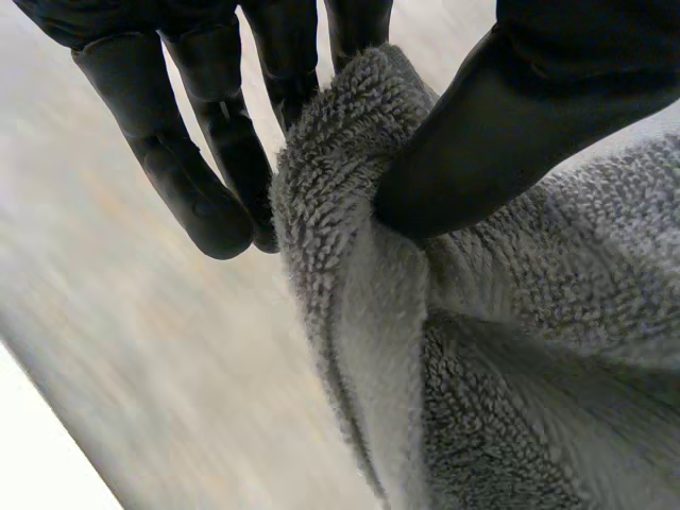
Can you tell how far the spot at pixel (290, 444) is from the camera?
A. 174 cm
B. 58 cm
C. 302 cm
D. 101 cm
B
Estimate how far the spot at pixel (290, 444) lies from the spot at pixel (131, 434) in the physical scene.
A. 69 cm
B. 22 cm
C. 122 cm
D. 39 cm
B
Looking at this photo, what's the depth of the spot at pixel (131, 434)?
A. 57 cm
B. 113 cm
A
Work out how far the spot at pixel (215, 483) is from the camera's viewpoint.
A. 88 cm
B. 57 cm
B
